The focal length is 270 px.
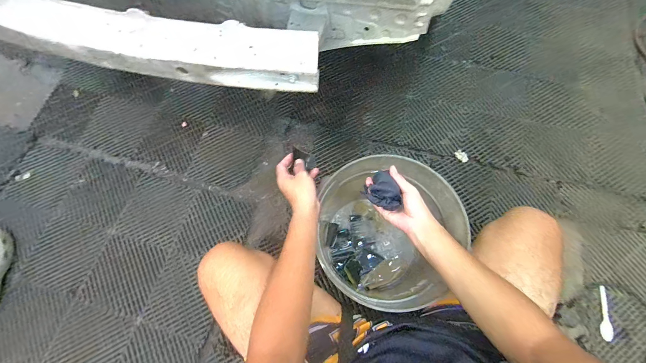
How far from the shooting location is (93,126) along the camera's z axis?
94.9 cm

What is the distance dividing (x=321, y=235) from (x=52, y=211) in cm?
84.6

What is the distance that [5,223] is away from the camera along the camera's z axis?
830 mm

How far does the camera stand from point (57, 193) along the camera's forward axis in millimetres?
877

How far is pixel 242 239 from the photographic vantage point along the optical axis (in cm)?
83.8

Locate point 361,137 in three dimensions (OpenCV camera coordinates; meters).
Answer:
(0.134, -0.153, 0.938)

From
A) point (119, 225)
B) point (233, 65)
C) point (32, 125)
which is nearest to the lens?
point (233, 65)

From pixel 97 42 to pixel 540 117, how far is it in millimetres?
1242

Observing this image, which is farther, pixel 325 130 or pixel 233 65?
pixel 325 130

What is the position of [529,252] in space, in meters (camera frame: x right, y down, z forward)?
(0.396, 0.136, 0.522)

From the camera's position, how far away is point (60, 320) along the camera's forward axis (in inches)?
29.84

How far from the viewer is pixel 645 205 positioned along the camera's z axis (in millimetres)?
810

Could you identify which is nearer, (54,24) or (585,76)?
(54,24)

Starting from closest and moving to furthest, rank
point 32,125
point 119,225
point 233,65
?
point 233,65 < point 119,225 < point 32,125

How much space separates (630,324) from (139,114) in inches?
63.03

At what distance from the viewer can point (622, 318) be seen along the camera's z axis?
72.8 centimetres

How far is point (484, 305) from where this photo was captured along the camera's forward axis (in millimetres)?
418

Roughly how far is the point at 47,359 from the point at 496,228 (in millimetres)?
1169

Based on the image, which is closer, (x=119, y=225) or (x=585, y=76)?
(x=119, y=225)

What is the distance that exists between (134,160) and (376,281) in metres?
0.871

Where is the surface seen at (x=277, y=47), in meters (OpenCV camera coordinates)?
(-0.079, -0.236, 0.478)

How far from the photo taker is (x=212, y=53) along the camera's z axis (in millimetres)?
482

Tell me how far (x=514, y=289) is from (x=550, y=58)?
113.7cm
